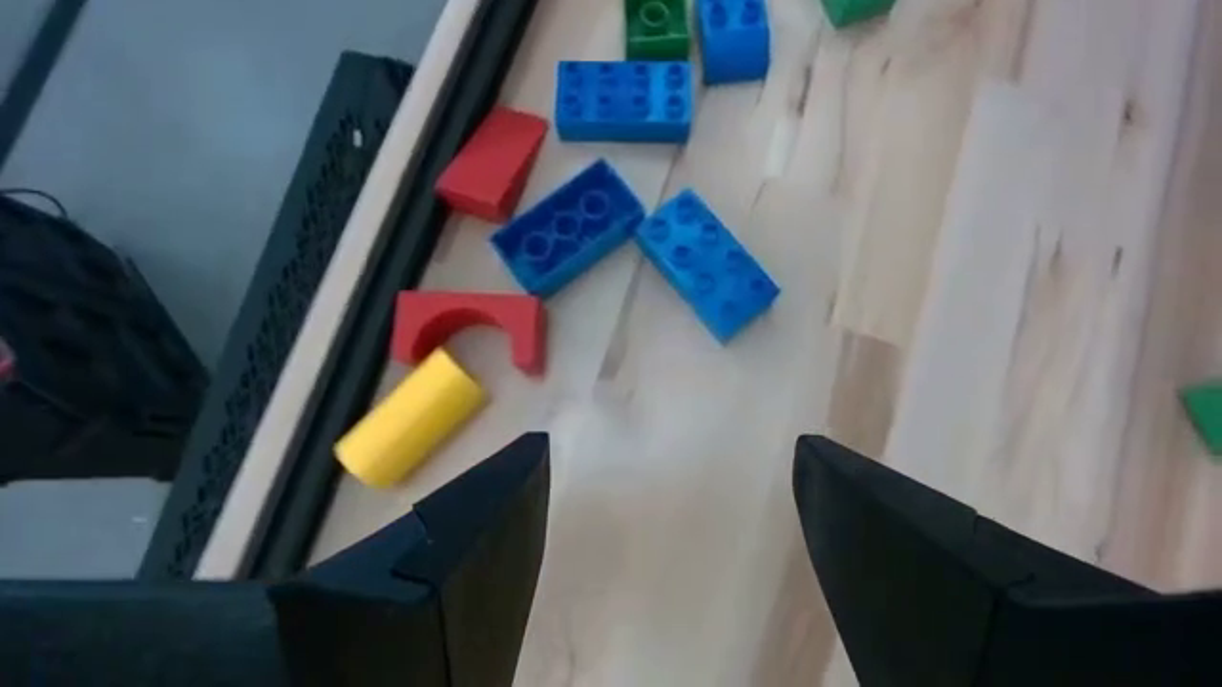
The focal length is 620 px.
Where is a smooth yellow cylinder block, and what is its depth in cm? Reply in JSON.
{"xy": [434, 399], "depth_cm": 25.6}
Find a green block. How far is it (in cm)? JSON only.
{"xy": [659, 39], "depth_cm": 29.0}
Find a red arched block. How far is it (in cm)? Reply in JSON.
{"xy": [434, 313], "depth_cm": 26.0}
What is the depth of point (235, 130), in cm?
129.3
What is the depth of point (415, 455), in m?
0.261
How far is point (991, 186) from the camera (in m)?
0.293
